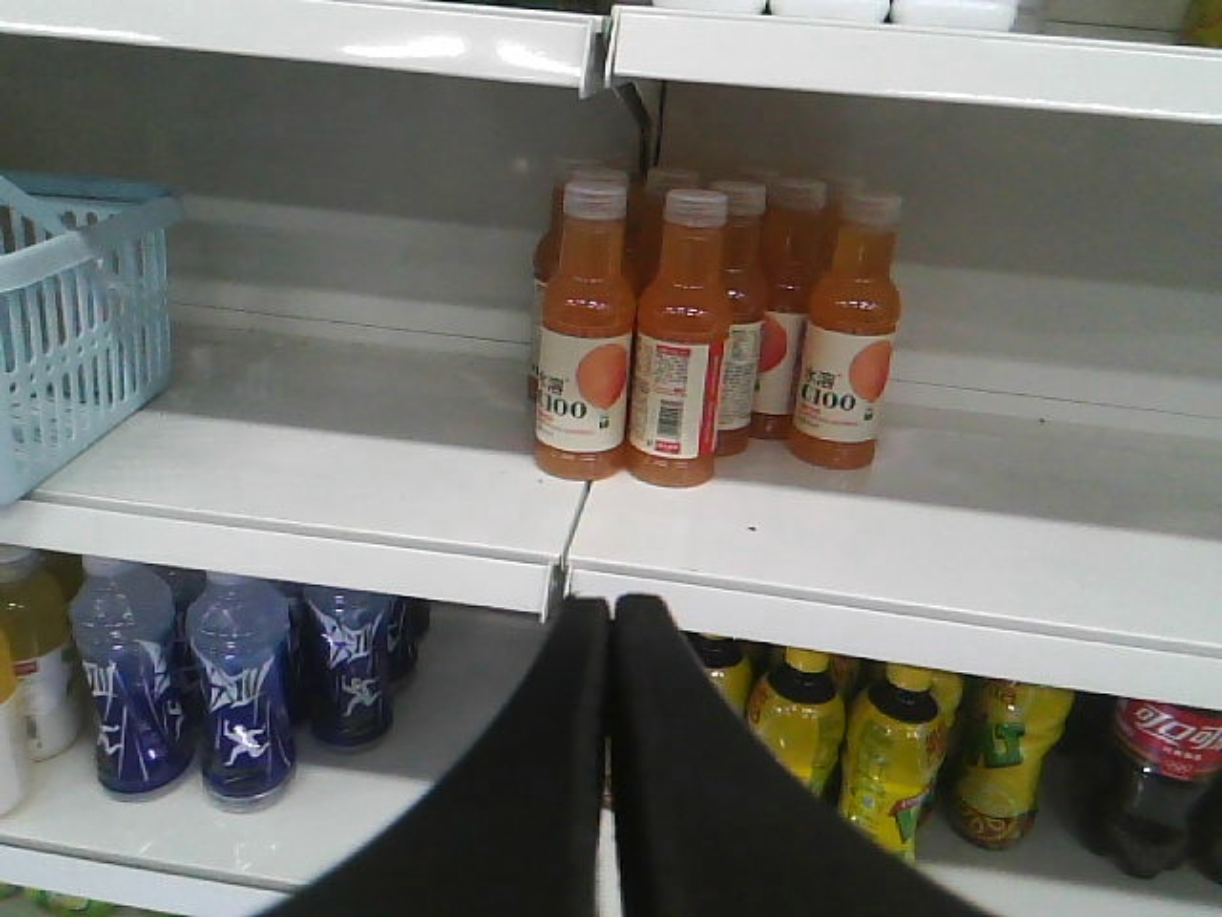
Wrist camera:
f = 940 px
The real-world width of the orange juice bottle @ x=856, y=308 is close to 58mm.
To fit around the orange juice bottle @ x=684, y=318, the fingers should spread 56mm.
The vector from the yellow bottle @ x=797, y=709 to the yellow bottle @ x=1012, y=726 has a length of 184mm.
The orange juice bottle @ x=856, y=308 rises 187mm from the shelf.
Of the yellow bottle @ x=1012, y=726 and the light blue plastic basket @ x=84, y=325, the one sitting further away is the yellow bottle.
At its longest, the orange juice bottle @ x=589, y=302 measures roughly 200mm.
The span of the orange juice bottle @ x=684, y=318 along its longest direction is 197mm.
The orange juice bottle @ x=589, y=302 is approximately 58mm in width.
